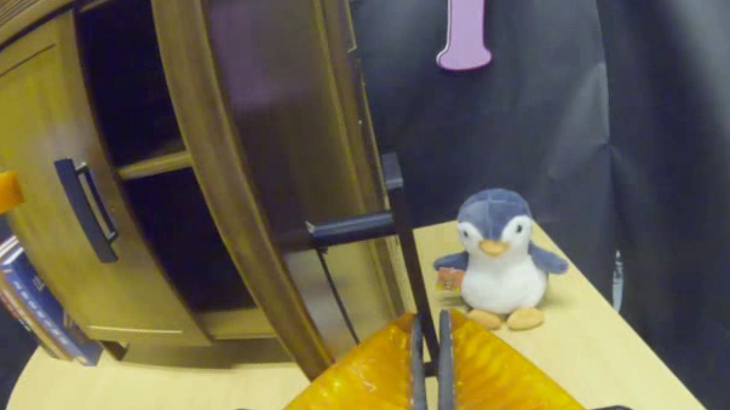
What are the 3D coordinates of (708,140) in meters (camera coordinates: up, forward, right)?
(0.108, 0.463, 0.581)

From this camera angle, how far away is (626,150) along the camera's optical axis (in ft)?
2.562

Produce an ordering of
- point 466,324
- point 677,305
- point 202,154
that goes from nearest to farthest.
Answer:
1. point 202,154
2. point 466,324
3. point 677,305

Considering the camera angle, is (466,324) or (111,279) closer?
(466,324)

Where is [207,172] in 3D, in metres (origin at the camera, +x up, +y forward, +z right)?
(0.010, 0.109, -0.047)

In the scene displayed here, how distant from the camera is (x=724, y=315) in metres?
0.478

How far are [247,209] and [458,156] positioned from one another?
93.4 cm

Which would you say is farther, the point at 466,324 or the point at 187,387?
the point at 187,387

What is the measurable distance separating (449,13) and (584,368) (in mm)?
878

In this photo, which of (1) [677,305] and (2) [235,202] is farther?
(1) [677,305]

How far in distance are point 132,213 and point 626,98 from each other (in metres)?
0.965

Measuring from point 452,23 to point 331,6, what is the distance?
25.36 inches

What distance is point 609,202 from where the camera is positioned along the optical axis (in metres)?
0.946

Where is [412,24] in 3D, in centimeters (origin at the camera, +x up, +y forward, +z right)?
(49.3, 84.3, 10.3)

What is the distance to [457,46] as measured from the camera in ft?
2.797

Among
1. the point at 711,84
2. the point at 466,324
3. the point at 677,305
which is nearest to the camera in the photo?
the point at 466,324

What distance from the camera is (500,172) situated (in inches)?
39.43

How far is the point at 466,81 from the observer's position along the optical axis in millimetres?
897

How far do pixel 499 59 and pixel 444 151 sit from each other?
0.308m

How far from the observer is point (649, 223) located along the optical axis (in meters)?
0.743

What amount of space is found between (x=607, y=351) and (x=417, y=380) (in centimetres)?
46.1

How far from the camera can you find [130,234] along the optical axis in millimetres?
405

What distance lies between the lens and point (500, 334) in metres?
0.522
